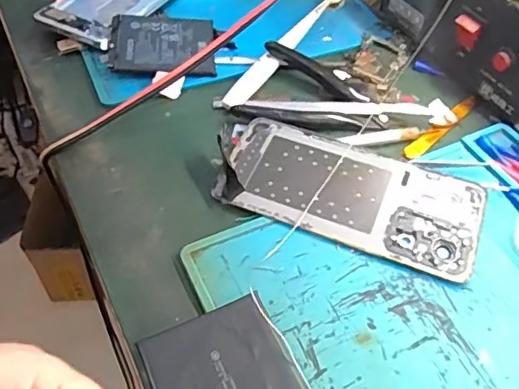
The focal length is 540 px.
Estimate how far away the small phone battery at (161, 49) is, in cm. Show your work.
Edges: (110, 37), (214, 37)
True size ~ 8.1 cm
Size in the image = 214 - 110 = 104 px
Distance = focal length * true size / size in the image = 540 * 8.1 / 104 = 42.1 cm
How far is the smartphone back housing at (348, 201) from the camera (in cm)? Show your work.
Edges: (222, 158), (479, 238)
True size ~ 16.6 cm
Size in the image = sqrt((479 - 222)**2 + (238 - 158)**2) = 269 px
Distance = focal length * true size / size in the image = 540 * 16.6 / 269 = 33.3 cm
